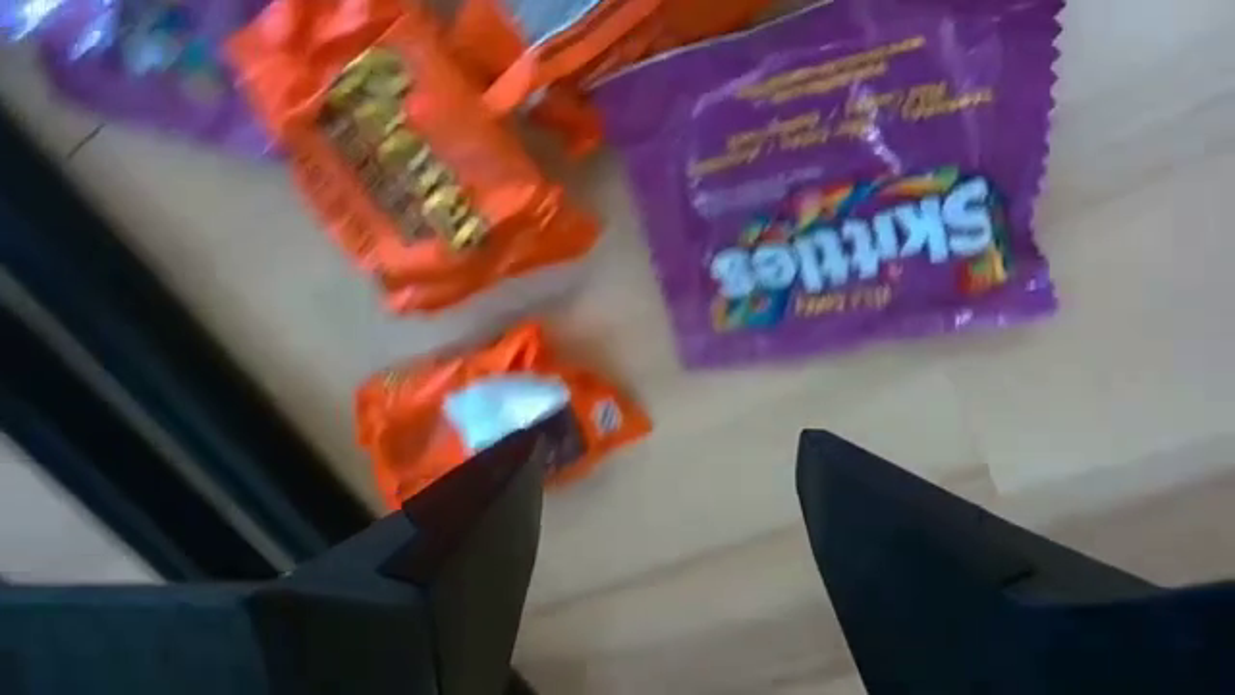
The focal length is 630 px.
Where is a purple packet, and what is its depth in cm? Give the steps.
Pixel: (830, 136)
Opposite edges: (638, 205), (1045, 144)
Apparent span = √((1045 - 638)² + (205 - 144)²) = 412 px
Actual span ≈ 8.2 cm
Distance = focal length × actual span / apparent span = 630 × 8.2 / 412 = 12.5 cm
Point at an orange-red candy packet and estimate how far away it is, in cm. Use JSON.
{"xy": [439, 406], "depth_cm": 16.6}
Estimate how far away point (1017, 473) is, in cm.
16.1
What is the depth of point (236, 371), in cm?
18.9
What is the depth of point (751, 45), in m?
0.120
